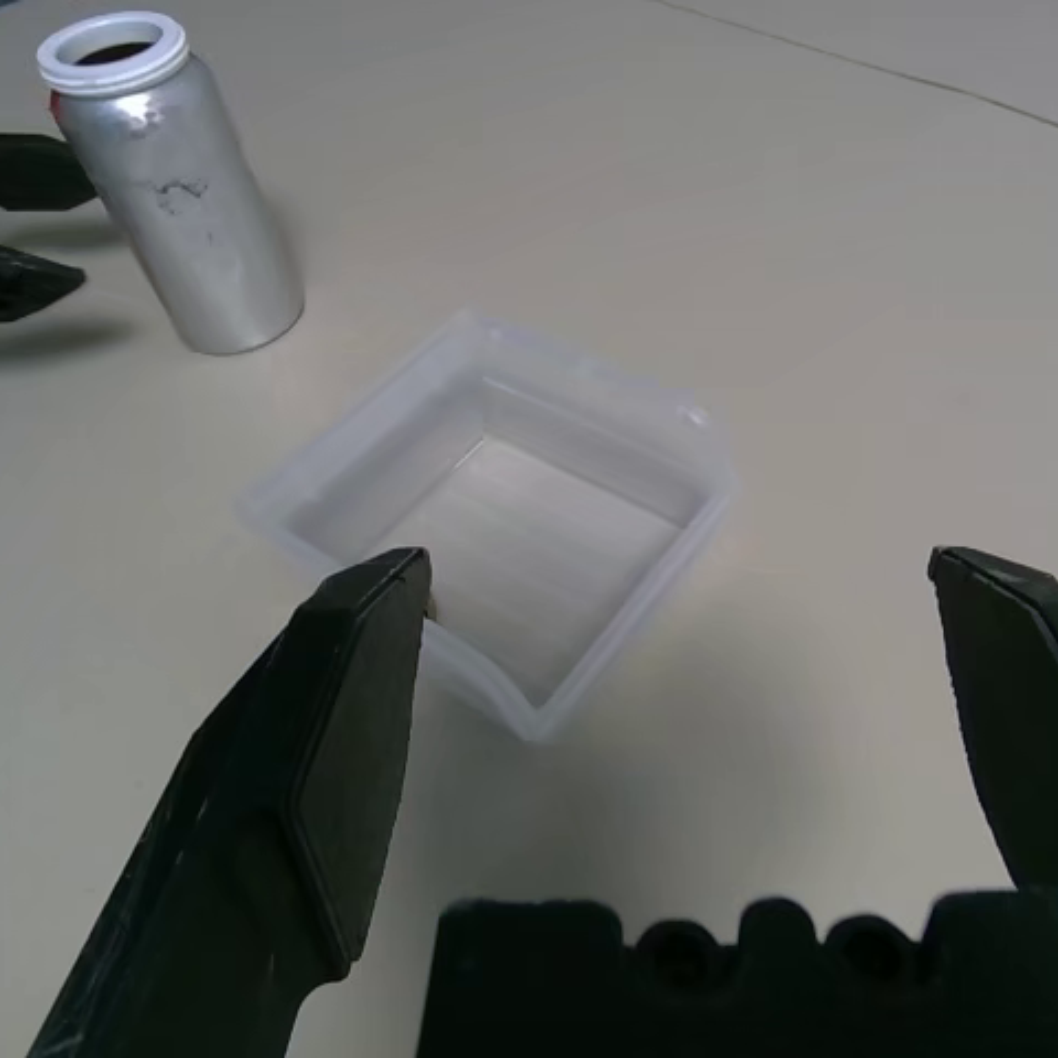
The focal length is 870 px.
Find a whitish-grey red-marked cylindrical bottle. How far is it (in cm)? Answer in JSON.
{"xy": [135, 100], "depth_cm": 27.9}
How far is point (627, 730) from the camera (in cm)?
22.9
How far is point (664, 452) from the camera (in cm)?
27.8
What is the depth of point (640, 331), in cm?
33.8
